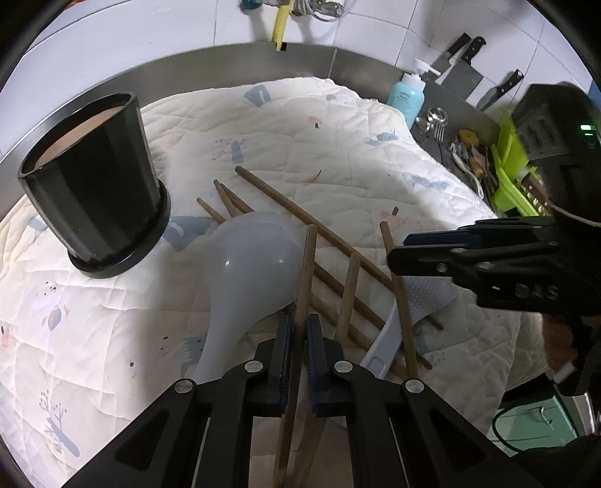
(1) How far are the point at 369,223 and the point at 437,343 from each other?
(a) 9.4 in
(b) 18.4 in
(c) 4.8 in
Solution: (c) 4.8 in
(2) What depth would a depth sensor at the camera report for the point at 225,170?
(a) 8.5 in
(b) 12.9 in
(c) 3.6 in
(d) 5.6 in
Solution: (a) 8.5 in
(3) Pick the farther one: the point at 308,340 or the point at 369,223.
(a) the point at 369,223
(b) the point at 308,340
Solution: (a) the point at 369,223
(4) What's the camera-distance offset of the point at 375,74 beyond the point at 281,368?
(a) 11.3 in
(b) 5.8 in
(c) 2.9 in
Solution: (a) 11.3 in
